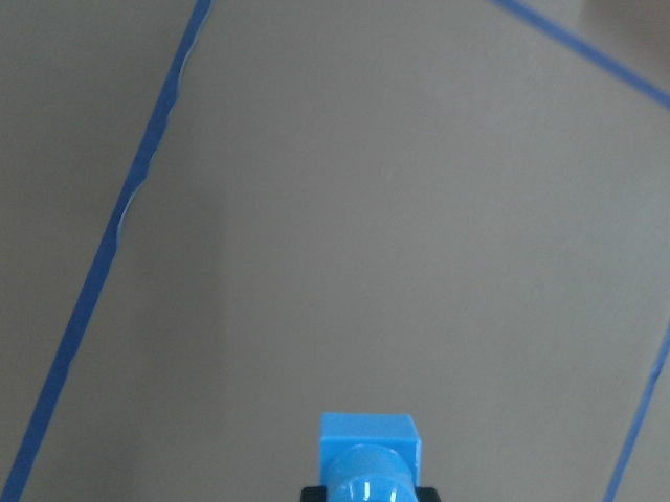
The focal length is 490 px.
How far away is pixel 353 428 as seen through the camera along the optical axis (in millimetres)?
152

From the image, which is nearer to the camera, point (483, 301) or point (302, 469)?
point (302, 469)

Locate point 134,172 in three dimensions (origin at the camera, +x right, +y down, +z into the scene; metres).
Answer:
(-0.114, -0.046, 0.276)

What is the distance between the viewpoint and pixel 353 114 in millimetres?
304

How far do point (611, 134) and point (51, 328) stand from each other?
0.39 meters

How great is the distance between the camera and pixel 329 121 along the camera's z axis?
30.1 centimetres

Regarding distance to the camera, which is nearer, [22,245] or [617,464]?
[22,245]

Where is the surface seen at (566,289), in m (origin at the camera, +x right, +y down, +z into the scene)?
(0.167, 0.026, 0.351)

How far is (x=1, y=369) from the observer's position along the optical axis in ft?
0.87

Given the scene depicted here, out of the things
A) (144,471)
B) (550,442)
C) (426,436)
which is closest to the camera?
(144,471)

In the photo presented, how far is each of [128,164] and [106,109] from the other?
3.2 centimetres

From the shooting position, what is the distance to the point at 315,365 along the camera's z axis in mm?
310

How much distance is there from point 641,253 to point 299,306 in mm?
261

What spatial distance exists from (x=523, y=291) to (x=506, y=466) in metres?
0.13

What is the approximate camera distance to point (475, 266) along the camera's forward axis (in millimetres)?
333

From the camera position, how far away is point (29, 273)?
0.27 m

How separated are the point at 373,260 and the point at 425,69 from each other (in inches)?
5.04

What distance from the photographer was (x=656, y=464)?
15.05 inches

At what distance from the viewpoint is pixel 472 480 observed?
34.3 cm

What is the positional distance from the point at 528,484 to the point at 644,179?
0.24 meters

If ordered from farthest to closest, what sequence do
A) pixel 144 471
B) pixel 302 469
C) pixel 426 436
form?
pixel 426 436
pixel 302 469
pixel 144 471

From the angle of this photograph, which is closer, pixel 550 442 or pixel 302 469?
pixel 302 469

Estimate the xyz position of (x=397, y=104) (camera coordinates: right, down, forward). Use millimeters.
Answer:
(39, -96, 311)
